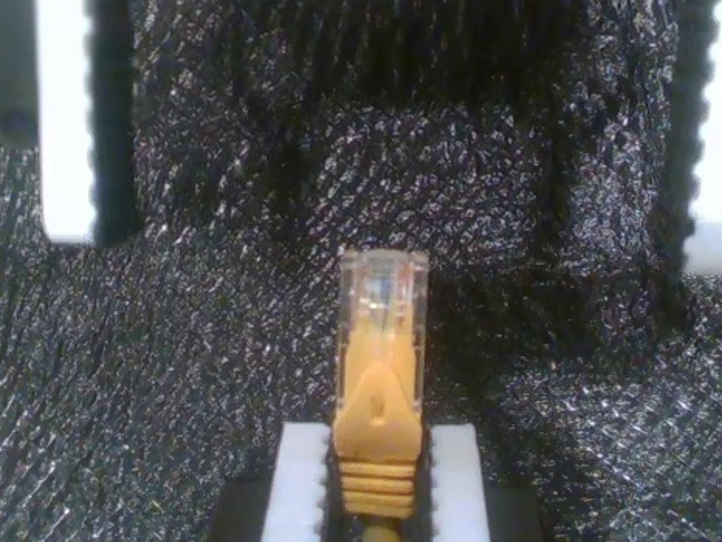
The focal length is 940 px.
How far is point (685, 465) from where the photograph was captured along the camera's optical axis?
0.370 meters

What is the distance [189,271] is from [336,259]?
0.065 m

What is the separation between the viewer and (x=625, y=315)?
0.384m

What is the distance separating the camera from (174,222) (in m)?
0.419

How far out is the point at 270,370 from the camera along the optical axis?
0.402m

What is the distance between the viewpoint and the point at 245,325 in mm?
407

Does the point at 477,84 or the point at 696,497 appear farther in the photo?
the point at 477,84

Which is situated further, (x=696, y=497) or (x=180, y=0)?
(x=180, y=0)

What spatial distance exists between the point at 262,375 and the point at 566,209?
146 mm

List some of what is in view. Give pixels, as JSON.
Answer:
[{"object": "cable", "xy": [381, 301]}]

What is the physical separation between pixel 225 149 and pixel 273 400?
113 mm

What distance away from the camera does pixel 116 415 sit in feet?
1.350

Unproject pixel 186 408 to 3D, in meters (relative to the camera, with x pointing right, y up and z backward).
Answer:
(-0.074, -0.058, -0.406)

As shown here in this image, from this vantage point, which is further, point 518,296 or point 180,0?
point 180,0

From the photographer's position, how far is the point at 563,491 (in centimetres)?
37.6

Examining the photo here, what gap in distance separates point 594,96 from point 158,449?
0.238 m

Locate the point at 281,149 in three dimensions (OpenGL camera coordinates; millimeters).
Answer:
(-35, 54, -416)

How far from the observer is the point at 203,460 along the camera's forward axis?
40.1 cm
